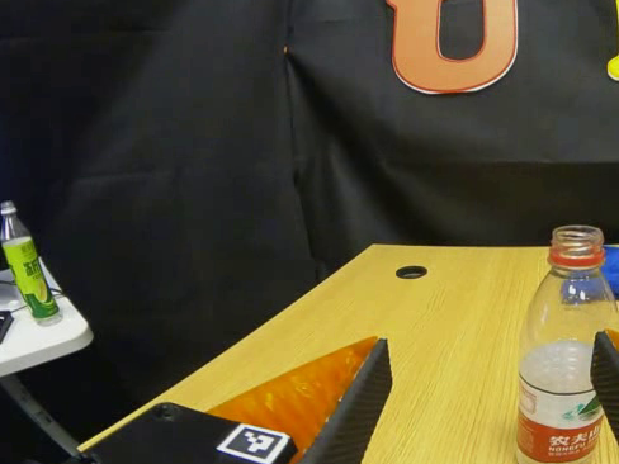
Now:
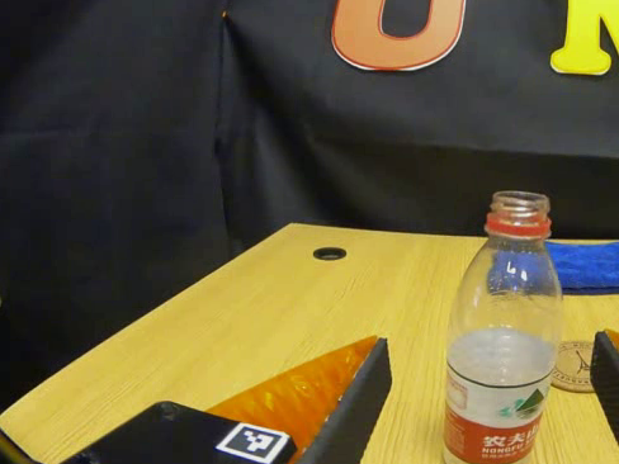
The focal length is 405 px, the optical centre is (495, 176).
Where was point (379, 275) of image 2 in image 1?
[459, 290]
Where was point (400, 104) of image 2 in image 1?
[467, 124]
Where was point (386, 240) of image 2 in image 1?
[464, 255]
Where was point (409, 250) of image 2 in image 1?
[488, 263]
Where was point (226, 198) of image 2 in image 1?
[309, 226]
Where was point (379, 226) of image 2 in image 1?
[458, 242]
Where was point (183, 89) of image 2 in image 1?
[255, 125]
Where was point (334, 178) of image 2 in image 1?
[411, 200]
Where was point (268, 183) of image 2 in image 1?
[348, 209]
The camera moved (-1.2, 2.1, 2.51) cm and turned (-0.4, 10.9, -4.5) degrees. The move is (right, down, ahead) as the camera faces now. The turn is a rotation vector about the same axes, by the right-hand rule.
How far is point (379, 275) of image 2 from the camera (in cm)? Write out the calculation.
Match in image 1: (459, 290)
Lens distortion: too large to triangulate
Depth ~ 51.5 cm
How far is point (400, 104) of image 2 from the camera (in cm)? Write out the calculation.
Match in image 1: (467, 124)
Lens distortion: too large to triangulate
Depth ~ 69.0 cm
